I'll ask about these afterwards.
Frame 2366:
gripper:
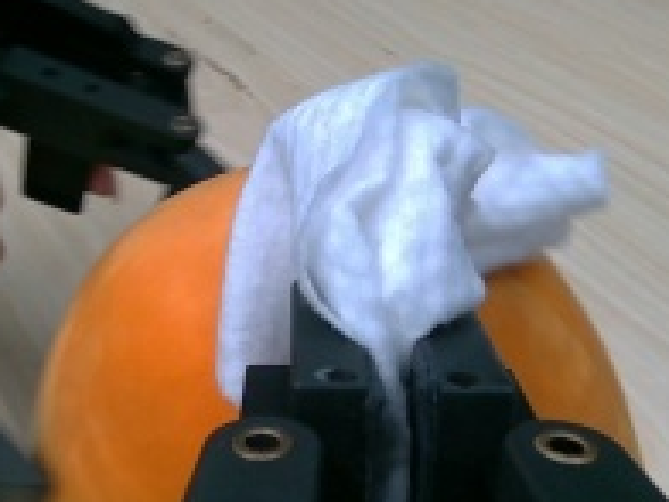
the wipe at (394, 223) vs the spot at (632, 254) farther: spot at (632, 254)
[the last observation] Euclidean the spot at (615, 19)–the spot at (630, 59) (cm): 4
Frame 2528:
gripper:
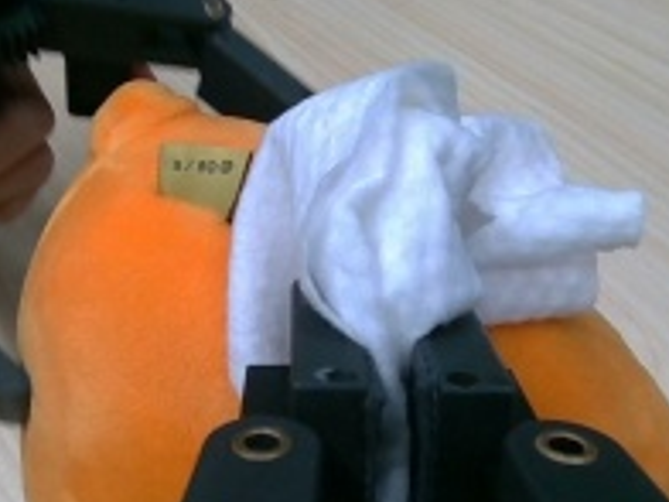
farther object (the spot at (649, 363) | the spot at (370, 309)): spot at (649, 363)
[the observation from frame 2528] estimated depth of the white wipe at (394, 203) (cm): 9
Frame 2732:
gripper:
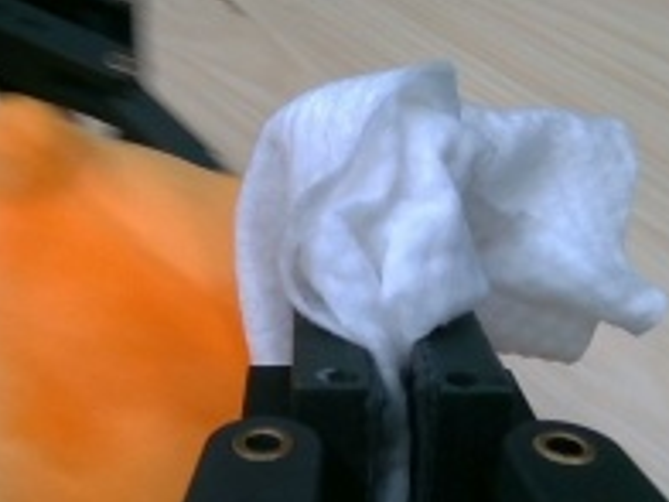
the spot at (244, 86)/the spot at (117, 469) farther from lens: spot at (244, 86)
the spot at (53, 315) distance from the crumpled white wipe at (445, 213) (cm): 6
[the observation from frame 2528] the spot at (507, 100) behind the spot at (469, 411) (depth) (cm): 23
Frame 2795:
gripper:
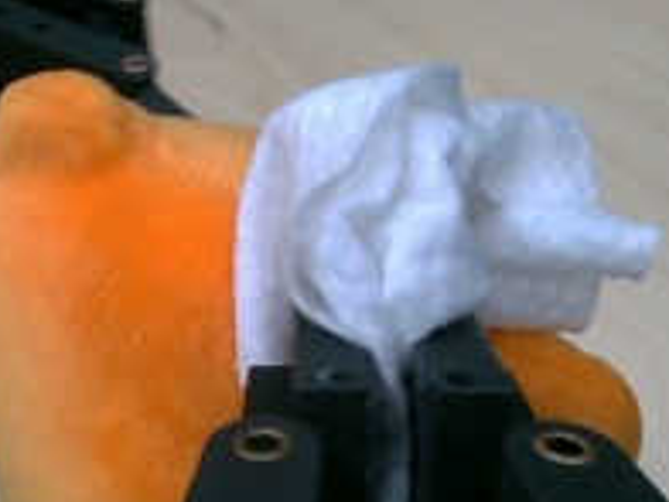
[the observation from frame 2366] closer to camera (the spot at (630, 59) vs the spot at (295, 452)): spot at (295, 452)
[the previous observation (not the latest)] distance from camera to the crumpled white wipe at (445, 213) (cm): 9
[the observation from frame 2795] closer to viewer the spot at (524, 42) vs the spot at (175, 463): spot at (175, 463)
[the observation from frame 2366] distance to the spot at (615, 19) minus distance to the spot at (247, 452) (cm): 36
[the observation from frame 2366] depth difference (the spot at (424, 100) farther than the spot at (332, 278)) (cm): 2
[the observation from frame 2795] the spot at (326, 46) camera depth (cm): 37
